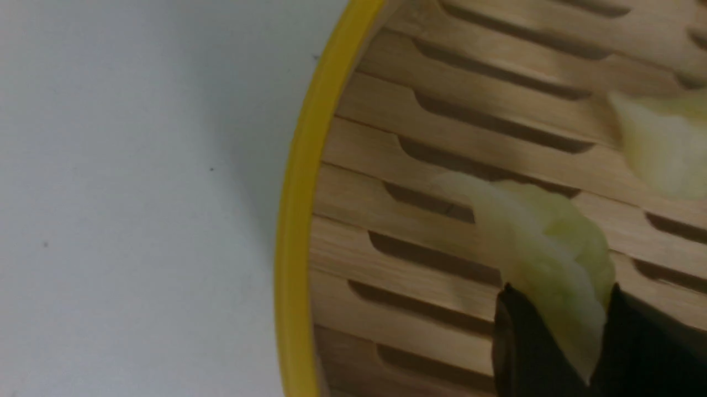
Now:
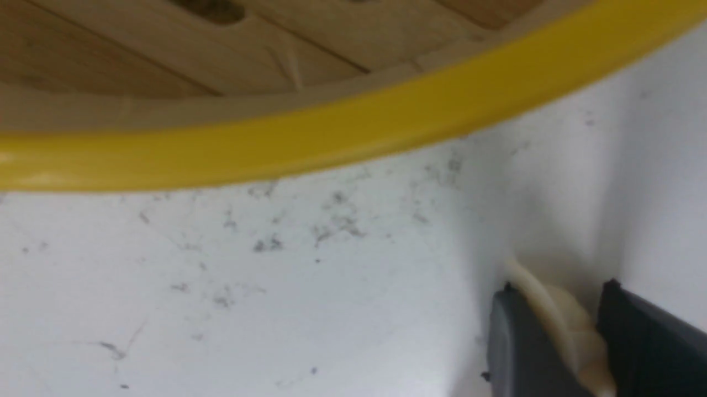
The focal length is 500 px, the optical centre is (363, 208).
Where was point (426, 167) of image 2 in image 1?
out of view
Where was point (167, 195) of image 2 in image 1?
out of view
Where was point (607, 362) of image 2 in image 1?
on the gripper
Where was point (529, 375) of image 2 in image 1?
on the gripper
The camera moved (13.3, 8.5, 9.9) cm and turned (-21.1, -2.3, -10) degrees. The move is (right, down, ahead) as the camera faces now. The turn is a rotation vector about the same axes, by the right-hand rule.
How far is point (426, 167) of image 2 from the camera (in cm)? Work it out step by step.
Match in image 1: out of view, so can't triangulate
Estimated depth ≈ 10.4 cm
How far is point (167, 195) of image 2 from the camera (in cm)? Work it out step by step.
Match in image 1: out of view, so can't triangulate
Estimated depth ≈ 10.8 cm
